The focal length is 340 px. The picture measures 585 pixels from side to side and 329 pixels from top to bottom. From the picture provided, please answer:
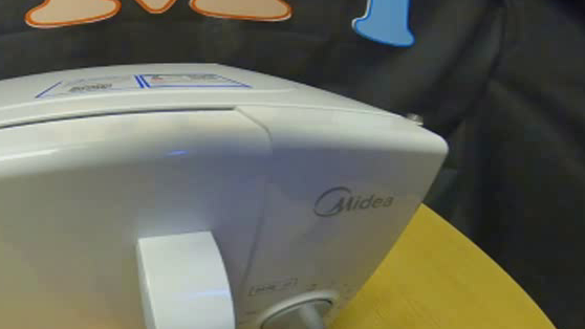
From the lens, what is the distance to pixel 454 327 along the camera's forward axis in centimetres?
31.8

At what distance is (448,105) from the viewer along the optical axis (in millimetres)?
749

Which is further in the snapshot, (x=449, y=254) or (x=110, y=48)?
(x=449, y=254)

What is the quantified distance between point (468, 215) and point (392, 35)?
554 millimetres

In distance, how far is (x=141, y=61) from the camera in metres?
0.43

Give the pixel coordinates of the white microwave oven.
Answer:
[22,275]

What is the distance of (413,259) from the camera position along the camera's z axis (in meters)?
0.43

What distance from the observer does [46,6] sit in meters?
0.32

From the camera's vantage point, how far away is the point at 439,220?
0.56 m

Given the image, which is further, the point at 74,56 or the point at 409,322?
the point at 74,56

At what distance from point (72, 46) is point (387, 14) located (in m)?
0.54

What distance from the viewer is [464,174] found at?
81.5 cm

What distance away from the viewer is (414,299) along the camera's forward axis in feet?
1.16

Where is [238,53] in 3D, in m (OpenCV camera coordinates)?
(-0.070, -0.197, 0.495)

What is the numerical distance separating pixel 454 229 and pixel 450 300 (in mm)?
203

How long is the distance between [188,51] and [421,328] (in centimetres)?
50.1

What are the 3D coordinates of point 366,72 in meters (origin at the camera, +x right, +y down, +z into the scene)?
(0.153, -0.205, 0.629)

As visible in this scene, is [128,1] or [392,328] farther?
[128,1]
